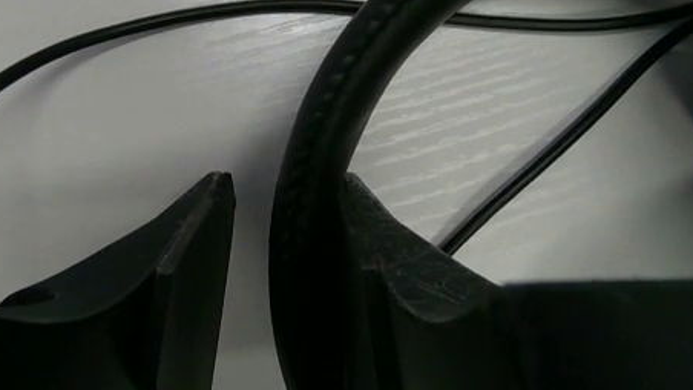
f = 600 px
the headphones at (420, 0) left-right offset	2.8 centimeters to the right.
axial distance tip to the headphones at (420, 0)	0.6 centimeters.
